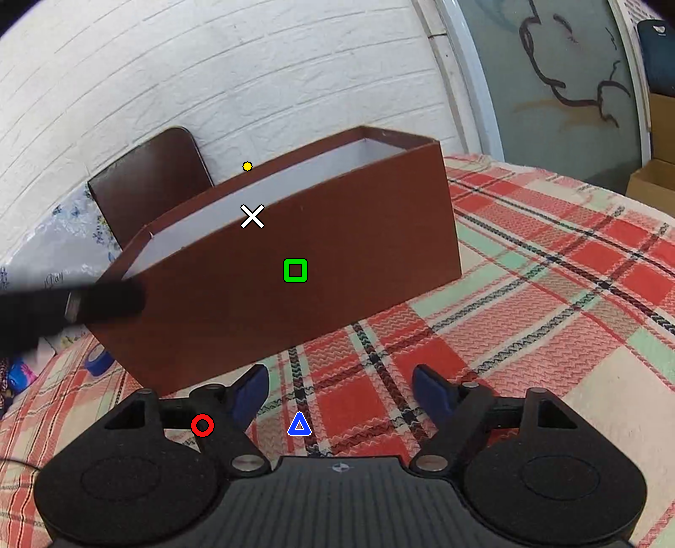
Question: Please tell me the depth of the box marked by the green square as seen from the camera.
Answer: About 0.191 m

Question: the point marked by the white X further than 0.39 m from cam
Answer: No

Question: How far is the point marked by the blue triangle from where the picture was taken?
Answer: About 0.160 m

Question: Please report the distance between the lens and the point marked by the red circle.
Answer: About 0.069 m

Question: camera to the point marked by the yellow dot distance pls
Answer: About 0.479 m

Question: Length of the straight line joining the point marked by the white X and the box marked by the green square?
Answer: About 0.043 m

